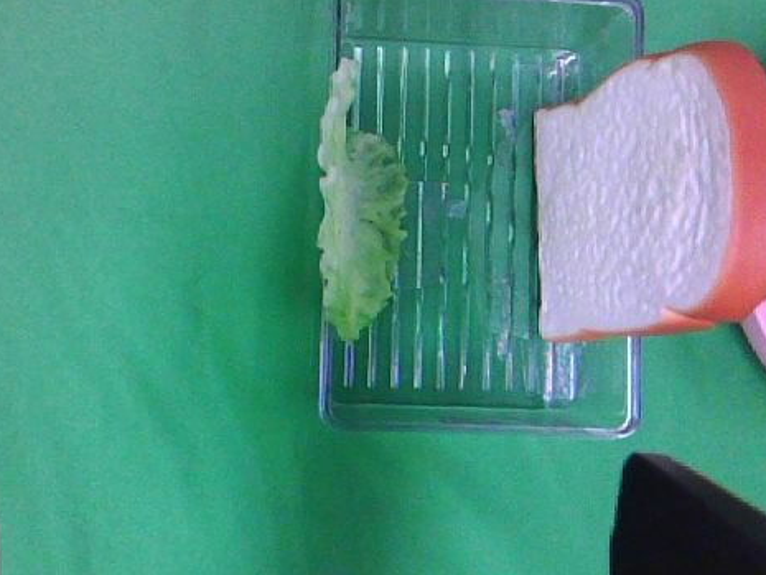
Query: How much up or down, in tool terms, separates the jaws' aim from the bread in m?
Result: 0.013 up
Query: Measure the sideways offset of the bread from the jaws. Answer in m.
Result: 0.129 to the right
Query: How far must I push the gripper forward so the fingertips line up with the lettuce in m? Leave out the unit.
Result: 0.275
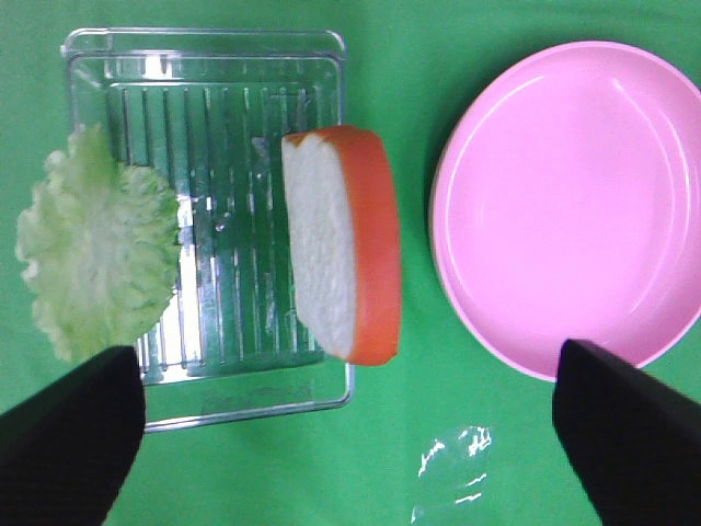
Query: How much up or down, in tool terms, separates the jaws' aim from the tray at (x=198, y=104) in m?
Result: 0.034 up
Query: Measure the sideways offset of the tray at (x=198, y=104) from the jaws. Answer in m.
Result: 0.082 to the left
Query: How far must I push the gripper forward so the fingertips line up with the lettuce in m? Leave out the unit.
Result: 0.155
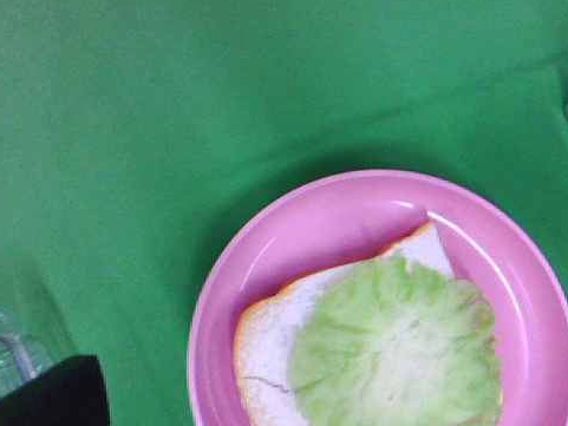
Query: Measure the sideways offset of the bread at (x=268, y=325) from the jaws. Answer in m.
Result: 0.036 to the left
Query: How far must I push the gripper forward so the fingertips line up with the bread at (x=268, y=325) in m? Leave out the unit.
Result: 0.171
